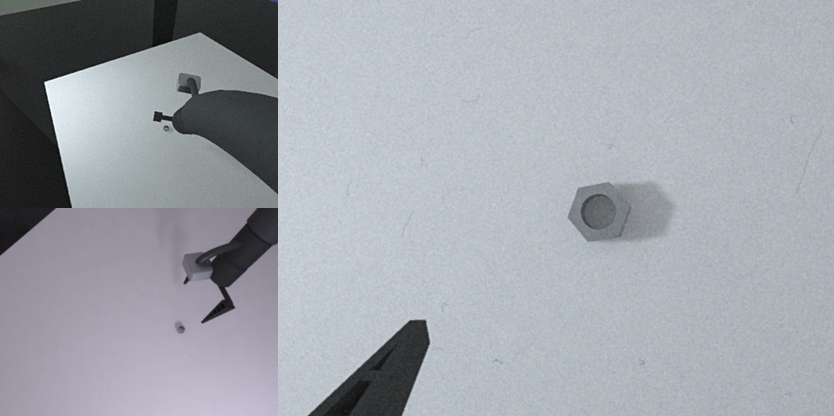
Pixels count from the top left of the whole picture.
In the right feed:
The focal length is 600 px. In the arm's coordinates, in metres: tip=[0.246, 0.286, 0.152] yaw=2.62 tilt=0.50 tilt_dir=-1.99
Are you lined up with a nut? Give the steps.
Nut: at (580, 212)
Where the gripper would land: (677, 291)
Error right in the picture ≈ -0.033 m
Error up in the picture ≈ 0.029 m
Picture right, in the arm's axes = (cos(yaw), sin(yaw)) = (cos(2.62), sin(2.62)) = (-0.867, 0.498)
Picture up, in the arm's axes = (-sin(yaw), cos(yaw)) = (-0.498, -0.867)
Move = error right × picture right + error up × picture up = -0.033 × (-0.867, 0.498) + 0.029 × (-0.498, -0.867) = (0.014, -0.042) m
Target = tip + move = (0.246, 0.286) + (0.014, -0.042) = (0.260, 0.244) m
Length of the move = √(0.014² + (-0.042)²) = 0.044 m
Lined up (within 0.02 m)? 0.044 ≥ 0.02, so no
